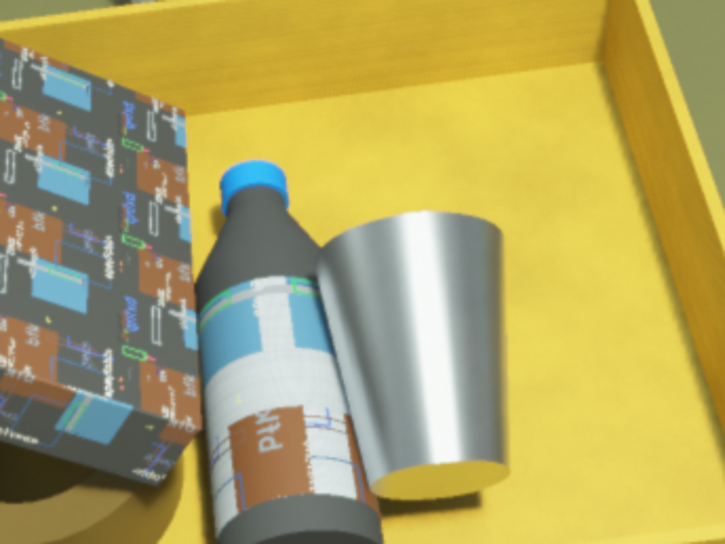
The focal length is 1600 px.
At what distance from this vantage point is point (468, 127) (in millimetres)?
765

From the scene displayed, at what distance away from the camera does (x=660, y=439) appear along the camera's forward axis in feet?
2.161

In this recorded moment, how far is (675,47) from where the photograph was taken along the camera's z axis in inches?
31.33

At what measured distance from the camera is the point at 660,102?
0.691 meters

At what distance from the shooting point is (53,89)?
2.172 feet

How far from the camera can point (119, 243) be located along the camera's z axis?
24.17 inches

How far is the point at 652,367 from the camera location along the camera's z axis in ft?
2.230

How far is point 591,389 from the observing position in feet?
2.213

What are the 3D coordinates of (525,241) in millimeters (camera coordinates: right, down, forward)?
(73, -14, 723)

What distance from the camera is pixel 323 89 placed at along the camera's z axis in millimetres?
775
